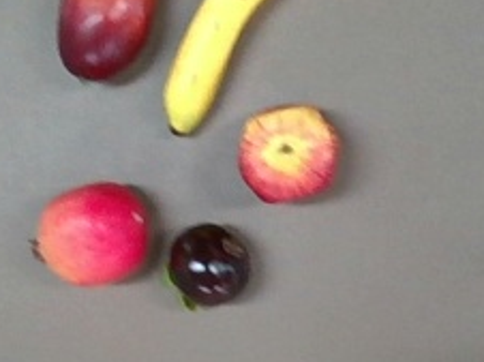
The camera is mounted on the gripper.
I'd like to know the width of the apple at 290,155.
6.7 centimeters

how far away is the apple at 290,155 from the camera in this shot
55.4 centimeters

